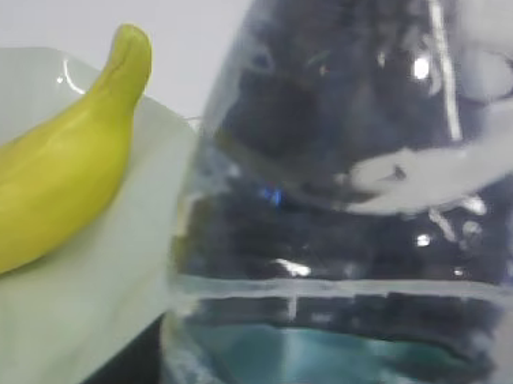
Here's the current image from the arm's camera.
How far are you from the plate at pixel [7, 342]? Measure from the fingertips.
13.7 cm

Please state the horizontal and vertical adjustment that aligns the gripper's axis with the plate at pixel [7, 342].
10.7 cm to the left / 4.6 cm down

